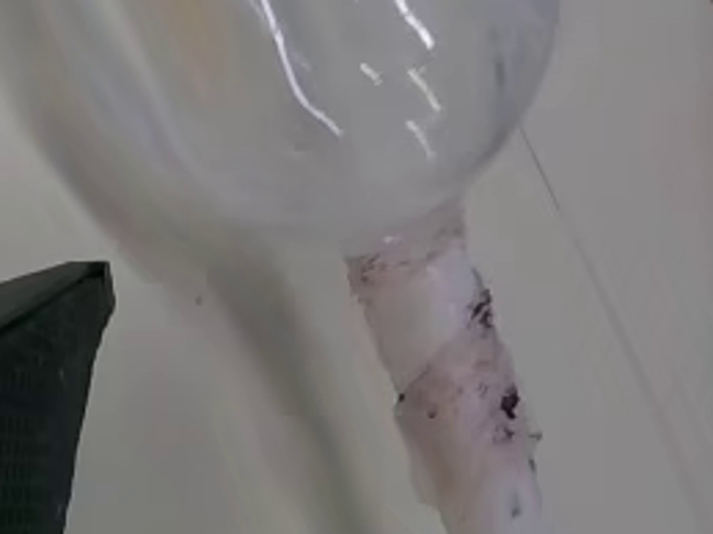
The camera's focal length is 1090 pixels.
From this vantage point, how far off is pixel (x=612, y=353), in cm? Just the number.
33
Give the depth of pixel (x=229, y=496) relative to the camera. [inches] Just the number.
6
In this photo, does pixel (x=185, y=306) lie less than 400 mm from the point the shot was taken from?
yep
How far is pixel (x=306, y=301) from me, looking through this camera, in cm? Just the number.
18
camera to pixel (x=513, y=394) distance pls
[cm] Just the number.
16
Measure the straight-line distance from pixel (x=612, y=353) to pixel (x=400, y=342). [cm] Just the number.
19
